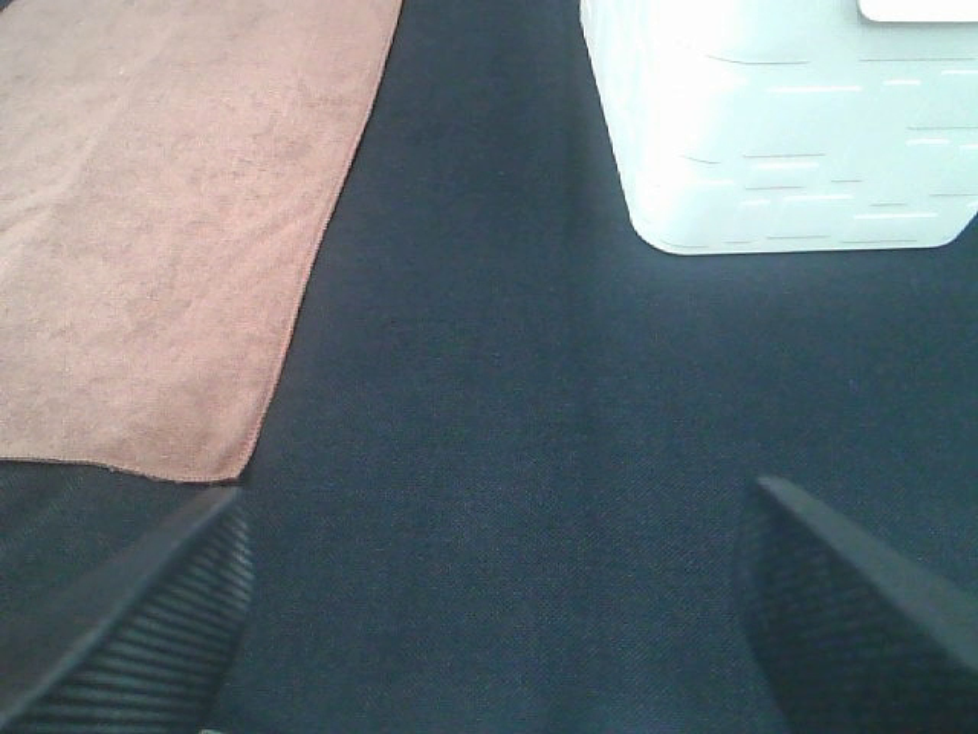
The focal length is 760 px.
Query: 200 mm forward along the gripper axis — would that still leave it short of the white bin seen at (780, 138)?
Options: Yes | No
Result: Yes
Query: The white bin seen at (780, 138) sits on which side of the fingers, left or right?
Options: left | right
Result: right
